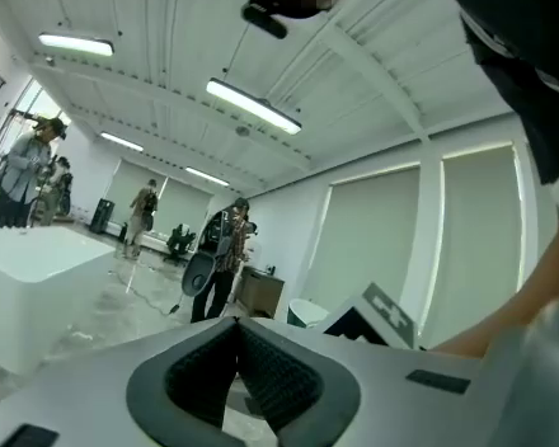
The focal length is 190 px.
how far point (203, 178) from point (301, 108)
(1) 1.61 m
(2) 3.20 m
(2)

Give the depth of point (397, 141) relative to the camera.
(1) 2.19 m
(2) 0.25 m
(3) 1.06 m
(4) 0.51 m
(1)

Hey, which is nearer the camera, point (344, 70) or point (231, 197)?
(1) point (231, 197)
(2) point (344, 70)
(2)

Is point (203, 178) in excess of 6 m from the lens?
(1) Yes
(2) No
(2)

